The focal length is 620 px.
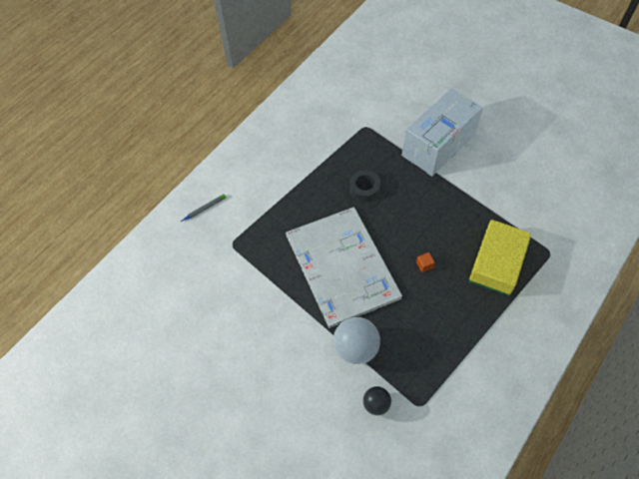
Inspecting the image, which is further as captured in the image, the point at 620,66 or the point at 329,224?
the point at 620,66

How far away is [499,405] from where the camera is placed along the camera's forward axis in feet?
2.842

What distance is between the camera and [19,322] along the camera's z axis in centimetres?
182.7

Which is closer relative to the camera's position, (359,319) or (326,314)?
(359,319)

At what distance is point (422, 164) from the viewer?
1.058 m

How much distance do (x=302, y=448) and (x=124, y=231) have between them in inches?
52.11

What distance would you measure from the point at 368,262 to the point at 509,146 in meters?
0.353

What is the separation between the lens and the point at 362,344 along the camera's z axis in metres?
0.849

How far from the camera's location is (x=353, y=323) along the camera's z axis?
86.3 cm

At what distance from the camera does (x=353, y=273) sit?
3.155 ft

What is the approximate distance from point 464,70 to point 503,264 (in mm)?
447

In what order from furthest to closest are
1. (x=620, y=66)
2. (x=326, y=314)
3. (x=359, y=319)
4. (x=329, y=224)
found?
(x=620, y=66) > (x=329, y=224) > (x=326, y=314) > (x=359, y=319)

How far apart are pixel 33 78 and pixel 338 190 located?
1772 millimetres

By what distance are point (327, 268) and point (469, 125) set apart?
0.351m

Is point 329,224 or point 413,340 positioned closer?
point 413,340

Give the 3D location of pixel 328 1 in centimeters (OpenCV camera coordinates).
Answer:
(3.9, -96.9, 250.6)

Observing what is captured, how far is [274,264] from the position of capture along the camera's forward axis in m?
0.984

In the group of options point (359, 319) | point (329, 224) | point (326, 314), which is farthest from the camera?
point (329, 224)

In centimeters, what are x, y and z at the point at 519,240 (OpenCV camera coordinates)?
(31.0, 0.2, 95.2)

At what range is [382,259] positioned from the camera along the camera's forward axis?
98.4 cm

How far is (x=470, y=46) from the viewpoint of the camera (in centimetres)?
122.2

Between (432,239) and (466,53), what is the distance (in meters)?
0.435

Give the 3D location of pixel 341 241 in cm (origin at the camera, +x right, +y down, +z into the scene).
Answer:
(3.6, 0.4, 99.1)
